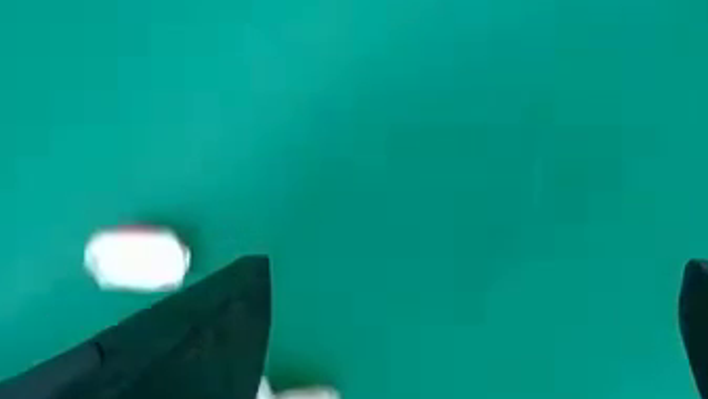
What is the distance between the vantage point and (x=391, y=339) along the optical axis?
240 millimetres

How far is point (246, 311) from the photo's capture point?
100 millimetres

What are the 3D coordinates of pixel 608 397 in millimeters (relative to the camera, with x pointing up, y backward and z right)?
(-71, -240, 91)

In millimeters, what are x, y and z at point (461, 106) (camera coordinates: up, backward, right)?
(31, -225, 36)

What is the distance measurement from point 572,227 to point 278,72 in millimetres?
113

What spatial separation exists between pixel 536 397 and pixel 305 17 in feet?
0.507

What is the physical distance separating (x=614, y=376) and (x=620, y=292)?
1.22 inches

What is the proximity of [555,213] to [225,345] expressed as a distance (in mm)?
161

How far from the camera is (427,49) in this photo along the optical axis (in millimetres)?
222

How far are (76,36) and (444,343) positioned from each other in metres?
0.162

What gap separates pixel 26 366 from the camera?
24.0cm

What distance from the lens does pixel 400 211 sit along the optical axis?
0.762 ft

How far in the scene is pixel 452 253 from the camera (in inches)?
9.20

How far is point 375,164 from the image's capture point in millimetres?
230

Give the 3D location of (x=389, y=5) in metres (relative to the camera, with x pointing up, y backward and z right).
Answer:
(0.064, -0.221, 0.012)

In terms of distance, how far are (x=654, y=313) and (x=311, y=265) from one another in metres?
0.121

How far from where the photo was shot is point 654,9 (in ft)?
0.708

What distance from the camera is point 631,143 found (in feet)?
0.735
